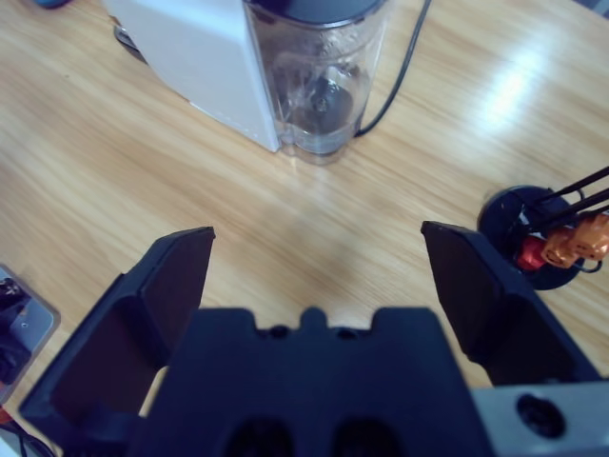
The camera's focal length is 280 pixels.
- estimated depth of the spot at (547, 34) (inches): 13.7
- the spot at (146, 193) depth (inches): 12.5
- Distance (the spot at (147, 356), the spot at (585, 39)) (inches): 22.4
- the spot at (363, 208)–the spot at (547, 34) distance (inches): 13.4
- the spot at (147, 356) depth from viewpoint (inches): 3.2
